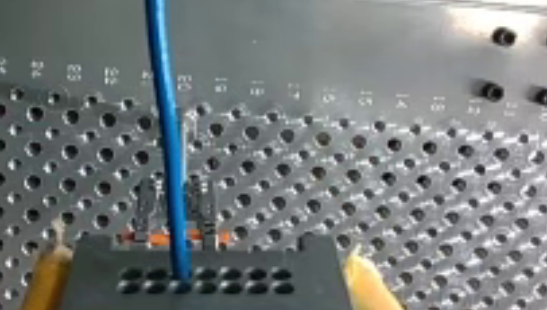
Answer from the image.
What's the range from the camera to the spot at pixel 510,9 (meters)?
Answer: 0.446 meters
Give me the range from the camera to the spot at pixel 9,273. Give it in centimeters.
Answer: 45.9 centimeters
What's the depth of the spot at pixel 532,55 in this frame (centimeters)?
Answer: 45.4 centimeters
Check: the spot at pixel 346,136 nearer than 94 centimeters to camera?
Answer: Yes
